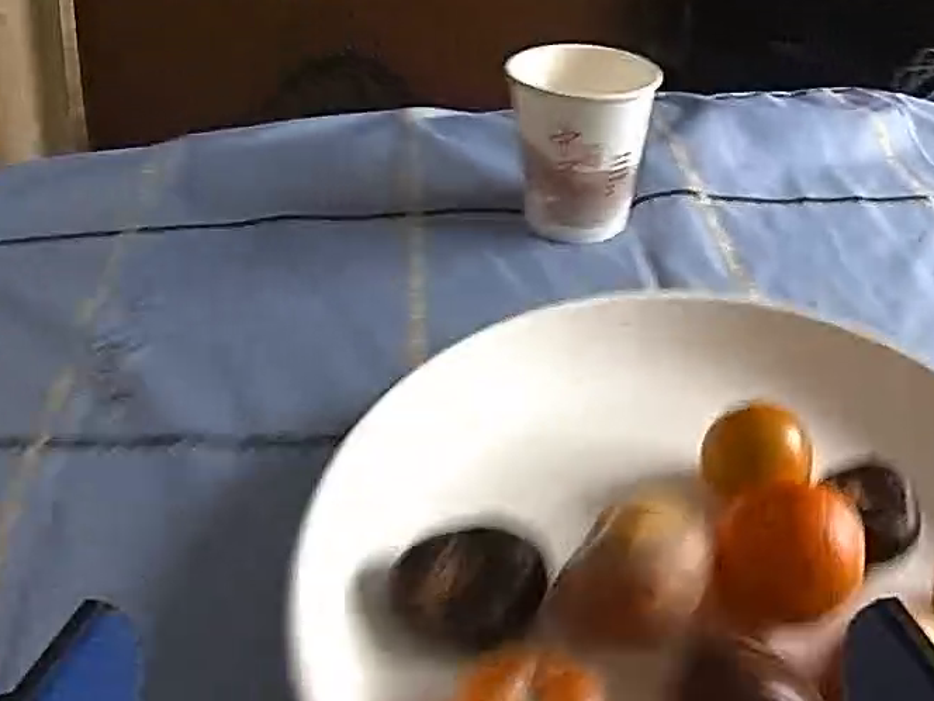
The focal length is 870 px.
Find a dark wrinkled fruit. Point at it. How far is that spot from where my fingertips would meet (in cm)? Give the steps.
Where the fingertips would meet: pixel (488, 597), depth: about 13.1 cm
Dark wrinkled fruit: pixel (467, 589), depth: about 23.8 cm
Ahead = object depth - fingertip depth = 23.8 - 13.1 = 10.7 cm
Right of the fingertips: about -0.6 cm
Down from the fingertips: about 2.6 cm
Distance = sqrt(ahead^2 + right^2 + down^2) = sqrt(10.7^2 + (-0.6)^2 + 2.6^2) = 11.0 cm
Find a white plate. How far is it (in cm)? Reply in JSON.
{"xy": [529, 424], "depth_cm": 30.7}
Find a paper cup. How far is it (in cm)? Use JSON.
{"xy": [584, 100], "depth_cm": 37.1}
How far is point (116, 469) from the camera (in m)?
0.31
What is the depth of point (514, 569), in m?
0.24
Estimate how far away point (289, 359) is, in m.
0.36
